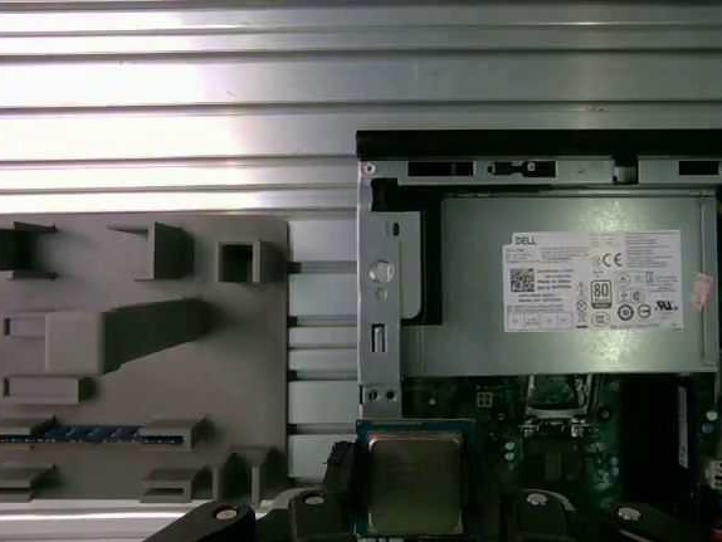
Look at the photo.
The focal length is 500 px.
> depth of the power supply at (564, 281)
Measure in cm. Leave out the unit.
21.3
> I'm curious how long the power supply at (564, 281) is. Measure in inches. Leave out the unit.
4.3
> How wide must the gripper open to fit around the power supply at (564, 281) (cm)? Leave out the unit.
7.8
